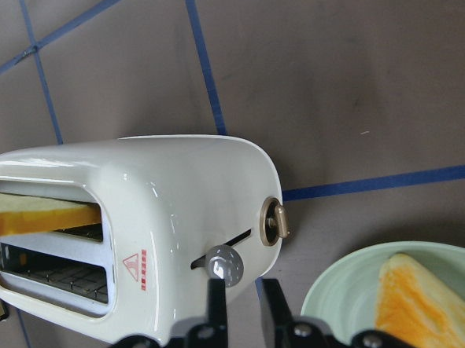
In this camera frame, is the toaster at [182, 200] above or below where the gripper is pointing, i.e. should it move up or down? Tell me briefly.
The gripper should go up.

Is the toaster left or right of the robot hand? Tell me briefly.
Going by the photo, left.

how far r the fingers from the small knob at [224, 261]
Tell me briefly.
1.7 in away.

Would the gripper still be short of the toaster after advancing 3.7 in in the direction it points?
No

